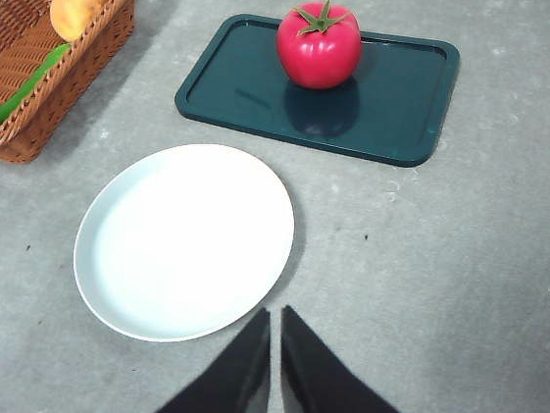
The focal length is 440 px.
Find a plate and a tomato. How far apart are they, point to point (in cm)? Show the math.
Plate: pixel (183, 243), depth: about 37.9 cm
Tomato: pixel (319, 40), depth: about 39.9 cm
Gap across the image: about 21.6 cm
Depth gap = 39.9 - 37.9 = 2.0 cm
Straight-line distance = sqrt(gap across the image^2 + depth gap^2) = sqrt(21.6^2 + 2.0^2) = 21.7 cm
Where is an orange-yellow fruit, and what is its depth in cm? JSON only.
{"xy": [76, 3], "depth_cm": 47.2}
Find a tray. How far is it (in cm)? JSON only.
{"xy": [384, 116], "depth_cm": 42.1}
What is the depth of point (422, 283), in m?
0.337
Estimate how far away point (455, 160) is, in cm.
39.2
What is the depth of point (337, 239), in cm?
36.6
